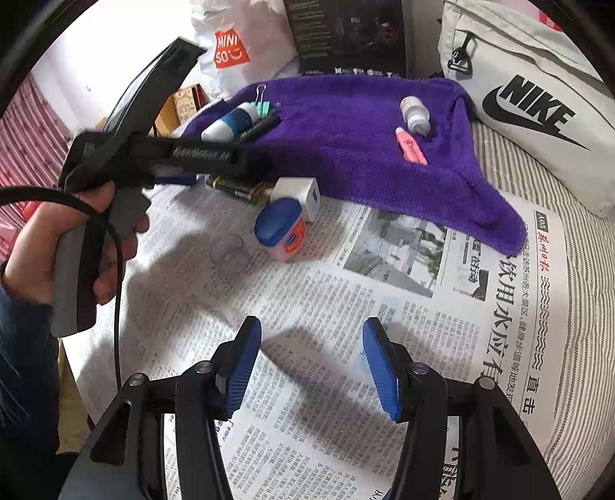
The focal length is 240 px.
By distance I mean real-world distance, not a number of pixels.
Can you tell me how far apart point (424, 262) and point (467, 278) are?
0.106 ft

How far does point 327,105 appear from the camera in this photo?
0.903 ft

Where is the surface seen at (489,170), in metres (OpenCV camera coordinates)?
(0.176, -0.091, 0.174)

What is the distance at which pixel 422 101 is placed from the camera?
0.227 metres

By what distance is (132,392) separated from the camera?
0.054 meters

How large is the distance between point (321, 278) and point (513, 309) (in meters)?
0.132

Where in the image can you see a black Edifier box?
[349, 34]

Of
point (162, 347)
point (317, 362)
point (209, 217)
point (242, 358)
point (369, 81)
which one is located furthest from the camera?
point (369, 81)

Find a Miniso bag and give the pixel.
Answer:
(234,50)

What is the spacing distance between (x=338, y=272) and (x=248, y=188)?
0.114 meters

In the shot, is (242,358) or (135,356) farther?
(135,356)

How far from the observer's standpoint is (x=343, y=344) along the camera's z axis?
12.6 cm

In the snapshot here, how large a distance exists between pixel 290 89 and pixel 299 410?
40.3cm

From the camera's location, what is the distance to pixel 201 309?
0.500 ft

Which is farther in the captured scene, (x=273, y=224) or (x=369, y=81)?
(x=369, y=81)

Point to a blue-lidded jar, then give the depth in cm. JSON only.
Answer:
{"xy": [282, 228], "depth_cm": 13.9}

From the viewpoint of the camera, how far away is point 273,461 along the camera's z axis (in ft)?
0.315

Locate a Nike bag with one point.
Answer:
(530, 103)

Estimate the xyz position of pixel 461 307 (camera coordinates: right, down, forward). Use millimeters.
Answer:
(90, 27, 121)

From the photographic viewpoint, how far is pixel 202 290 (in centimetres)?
16.2

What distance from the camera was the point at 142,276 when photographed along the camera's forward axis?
0.181 metres
